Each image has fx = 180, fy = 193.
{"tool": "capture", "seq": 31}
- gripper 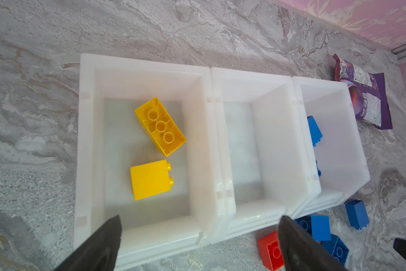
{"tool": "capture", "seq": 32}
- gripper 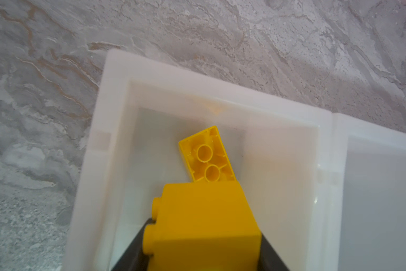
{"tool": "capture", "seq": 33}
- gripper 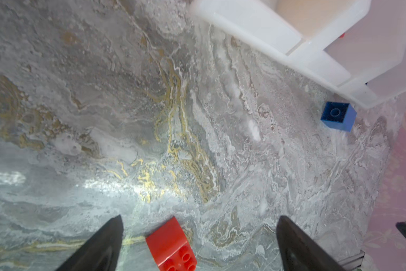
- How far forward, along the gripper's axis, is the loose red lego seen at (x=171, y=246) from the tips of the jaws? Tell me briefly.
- Around 3.8 centimeters forward.
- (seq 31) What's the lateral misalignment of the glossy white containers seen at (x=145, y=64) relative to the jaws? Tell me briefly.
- My estimate is 4.9 centimeters left.
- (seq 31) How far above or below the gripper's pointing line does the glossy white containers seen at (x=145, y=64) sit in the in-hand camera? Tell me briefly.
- A correction of 5.8 centimeters up.
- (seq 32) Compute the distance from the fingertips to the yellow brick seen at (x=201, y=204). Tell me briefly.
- It measures 2.6 centimeters.
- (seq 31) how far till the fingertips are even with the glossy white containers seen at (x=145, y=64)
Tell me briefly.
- It's 11.3 centimeters.
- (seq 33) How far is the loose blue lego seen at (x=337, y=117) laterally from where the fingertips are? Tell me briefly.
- Looks like 22.3 centimeters right.
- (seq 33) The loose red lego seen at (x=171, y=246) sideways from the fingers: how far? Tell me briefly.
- 2.4 centimeters left, approximately.
